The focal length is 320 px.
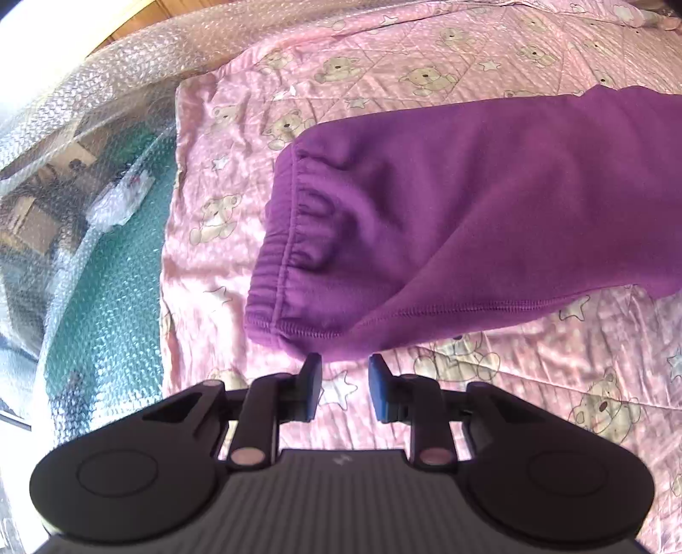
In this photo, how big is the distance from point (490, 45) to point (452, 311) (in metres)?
0.378

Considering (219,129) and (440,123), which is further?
(219,129)

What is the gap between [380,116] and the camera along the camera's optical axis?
0.246 meters

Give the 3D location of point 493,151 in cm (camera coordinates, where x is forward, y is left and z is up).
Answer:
(21.9, -12.1, 11.3)

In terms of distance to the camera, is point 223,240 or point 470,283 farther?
point 223,240

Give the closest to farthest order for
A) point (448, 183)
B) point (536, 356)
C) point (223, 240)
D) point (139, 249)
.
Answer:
point (536, 356) < point (448, 183) < point (223, 240) < point (139, 249)

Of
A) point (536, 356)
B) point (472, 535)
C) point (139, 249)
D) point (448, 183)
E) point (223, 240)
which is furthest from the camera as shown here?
point (139, 249)

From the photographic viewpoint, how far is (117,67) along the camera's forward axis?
0.763ft

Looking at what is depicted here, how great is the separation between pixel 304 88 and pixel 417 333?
332 mm

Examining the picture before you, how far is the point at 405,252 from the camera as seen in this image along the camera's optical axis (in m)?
0.214

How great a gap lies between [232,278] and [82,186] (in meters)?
0.349

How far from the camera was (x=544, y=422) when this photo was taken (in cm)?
6.3

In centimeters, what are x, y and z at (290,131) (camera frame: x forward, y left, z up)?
(31.2, 5.9, 17.5)

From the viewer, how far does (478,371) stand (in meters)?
0.185

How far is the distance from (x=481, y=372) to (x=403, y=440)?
0.065 metres

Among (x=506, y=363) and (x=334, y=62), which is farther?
(x=334, y=62)

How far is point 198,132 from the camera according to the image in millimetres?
366

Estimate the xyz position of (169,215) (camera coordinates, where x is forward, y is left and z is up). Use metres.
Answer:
(0.318, 0.200, 0.087)

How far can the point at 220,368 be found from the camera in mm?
232

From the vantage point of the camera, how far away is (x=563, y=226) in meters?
0.181

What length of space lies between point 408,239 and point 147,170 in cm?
38.8

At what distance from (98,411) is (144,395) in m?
0.103

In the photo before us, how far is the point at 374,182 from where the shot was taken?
0.230 meters
